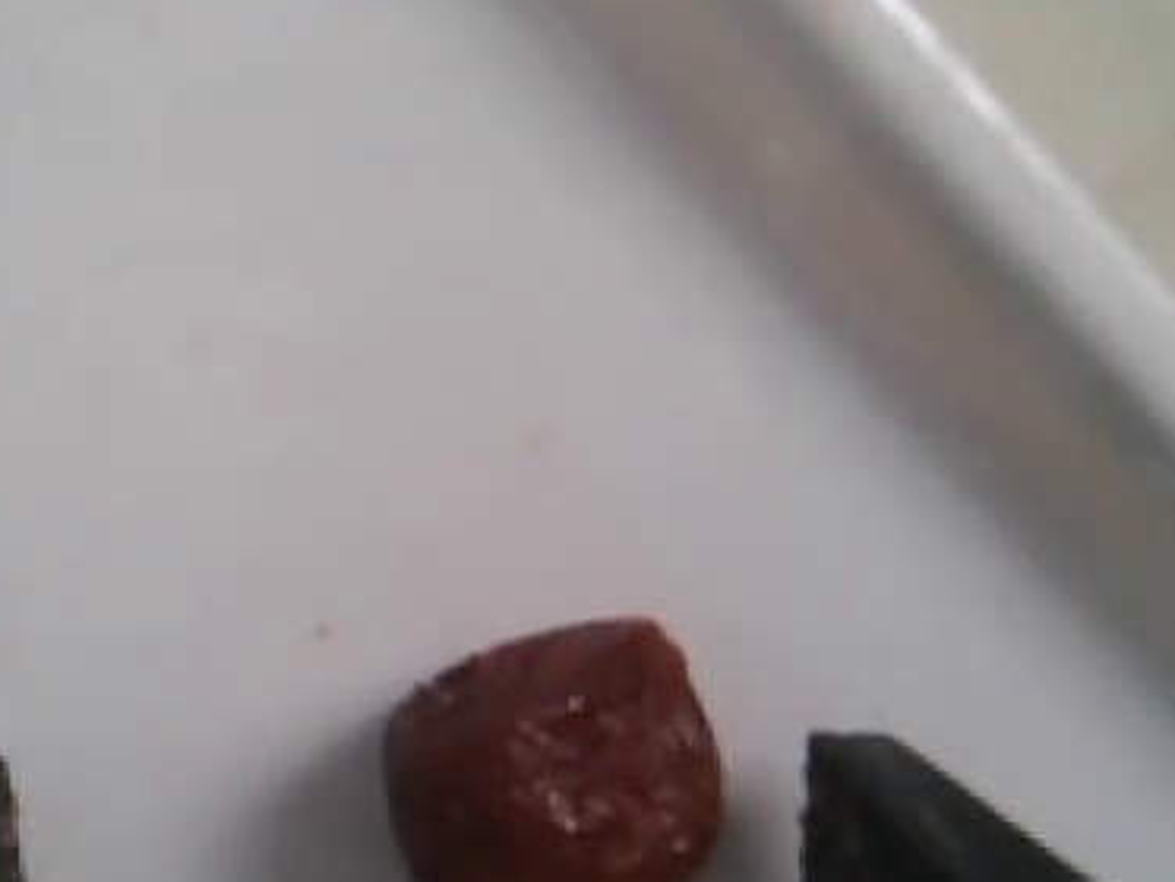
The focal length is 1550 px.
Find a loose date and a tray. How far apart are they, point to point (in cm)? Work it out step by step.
Loose date: pixel (554, 785), depth ≈ 11.1 cm
Tray: pixel (895, 77), depth ≈ 11.6 cm
Gap in the image plane ≈ 5.8 cm
Depth gap = 11.6 - 11.1 = 0.5 cm
Distance = √(gap in the image plane² + depth gap²) = √(5.8² + 0.5²) = 5.8 cm
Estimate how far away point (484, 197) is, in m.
0.12
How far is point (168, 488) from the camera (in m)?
0.13
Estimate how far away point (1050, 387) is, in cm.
12.3
